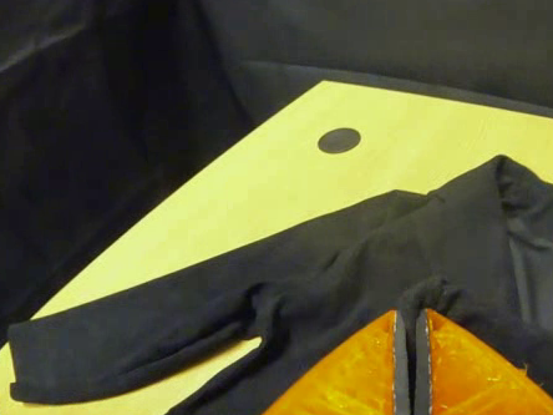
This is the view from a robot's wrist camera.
Prompt: Between the black jacket at (359, 277) and the point at (365, 95), how far is it? Answer in a sentence.
Response: Going straight from the point at (365, 95) to the black jacket at (359, 277) covers 37.3 cm.

Prompt: quick check: the black jacket at (359, 277) or the point at (248, 217) closer to cam? Answer in a sentence.
Response: From the camera's viewpoint, the closer of the black jacket at (359, 277) and the point at (248, 217) is the black jacket at (359, 277).

Prompt: How far back from the lens is the point at (160, 244)? Answer in a sentence.
Response: The distance between the camera and the point at (160, 244) comes out to 44.8 cm.

Prompt: Tell me if the point at (244, 201) is beyond 20 cm from the camera.
Response: yes

